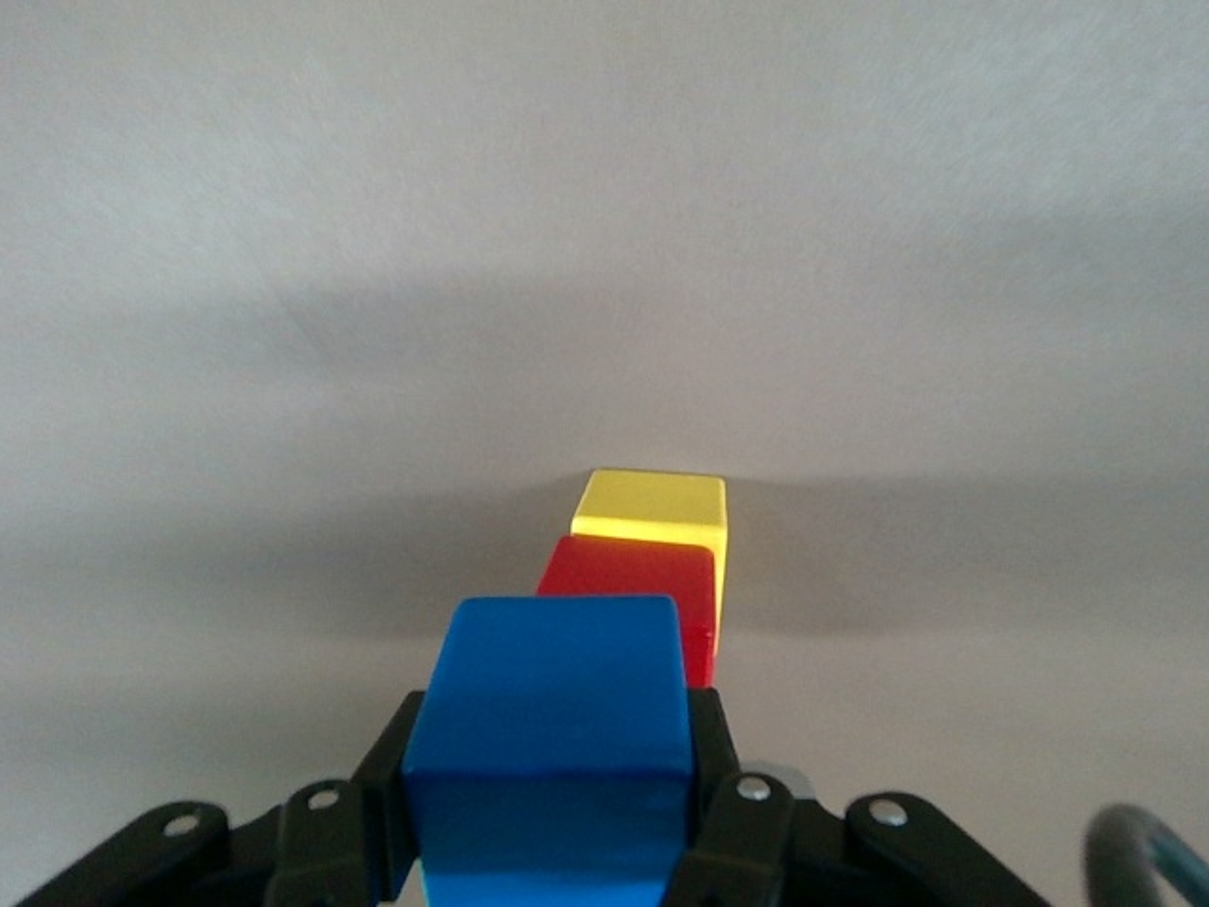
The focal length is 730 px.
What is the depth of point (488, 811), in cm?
12.2
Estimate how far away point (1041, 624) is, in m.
0.273
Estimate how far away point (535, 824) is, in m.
0.123
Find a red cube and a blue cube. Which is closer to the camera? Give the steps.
Red cube: pixel (631, 565), depth ≈ 21.8 cm
Blue cube: pixel (548, 726), depth ≈ 12.8 cm
Depths: 12.8 < 21.8
Closer to the camera: blue cube
